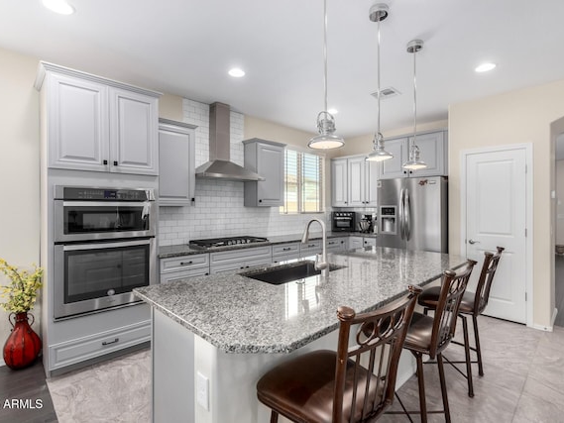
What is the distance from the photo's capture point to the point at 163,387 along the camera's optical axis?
1.58m

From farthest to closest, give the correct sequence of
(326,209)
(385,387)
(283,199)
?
(326,209)
(283,199)
(385,387)

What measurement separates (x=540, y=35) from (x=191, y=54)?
2.96 metres

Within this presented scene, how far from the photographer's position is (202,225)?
4037 millimetres

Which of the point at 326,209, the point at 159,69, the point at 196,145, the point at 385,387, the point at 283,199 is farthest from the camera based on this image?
the point at 326,209

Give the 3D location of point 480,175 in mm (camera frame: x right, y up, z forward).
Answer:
(2535, 456, 3748)

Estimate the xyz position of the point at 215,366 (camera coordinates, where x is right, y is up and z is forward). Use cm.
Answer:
(-26, -61, 119)

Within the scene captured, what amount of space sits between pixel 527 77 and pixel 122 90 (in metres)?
4.15

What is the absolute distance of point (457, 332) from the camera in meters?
3.26

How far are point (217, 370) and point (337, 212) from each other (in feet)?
15.8

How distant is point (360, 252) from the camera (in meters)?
2.96

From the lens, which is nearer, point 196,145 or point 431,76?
point 431,76

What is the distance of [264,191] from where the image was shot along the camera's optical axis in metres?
4.37

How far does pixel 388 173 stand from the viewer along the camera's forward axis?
4785 mm

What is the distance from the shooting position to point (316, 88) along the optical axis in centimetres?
352

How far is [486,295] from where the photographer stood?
2269mm

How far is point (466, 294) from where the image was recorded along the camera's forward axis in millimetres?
2450

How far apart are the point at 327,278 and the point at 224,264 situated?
1.89 m

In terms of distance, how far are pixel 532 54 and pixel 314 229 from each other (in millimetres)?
3664

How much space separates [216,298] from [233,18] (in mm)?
2015

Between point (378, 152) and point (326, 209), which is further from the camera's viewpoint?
point (326, 209)

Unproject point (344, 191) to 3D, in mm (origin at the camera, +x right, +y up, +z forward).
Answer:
(1183, 375, 5604)

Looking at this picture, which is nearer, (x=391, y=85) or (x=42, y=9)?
(x=42, y=9)
